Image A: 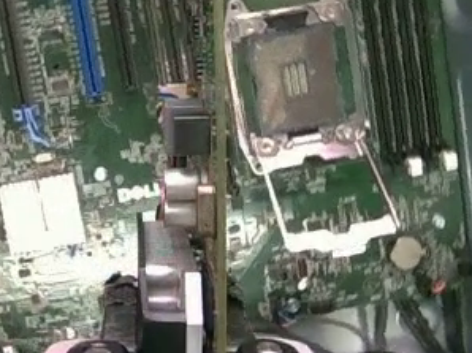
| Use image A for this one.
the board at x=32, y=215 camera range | 349 millimeters |
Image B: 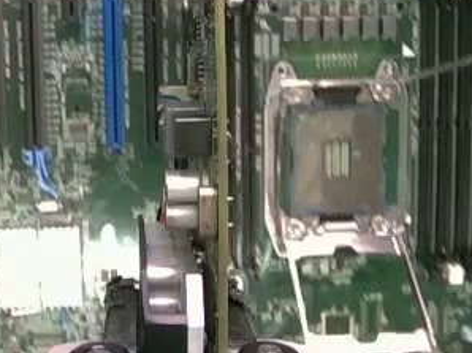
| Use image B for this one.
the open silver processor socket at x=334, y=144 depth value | 338 millimeters |
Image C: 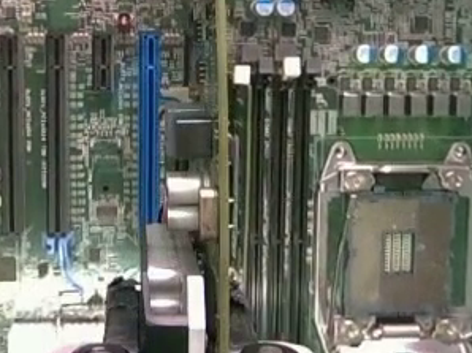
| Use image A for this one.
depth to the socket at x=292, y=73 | 366 millimeters |
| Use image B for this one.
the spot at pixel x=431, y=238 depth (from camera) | 355 millimeters |
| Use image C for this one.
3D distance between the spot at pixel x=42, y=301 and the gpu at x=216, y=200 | 184 millimeters |
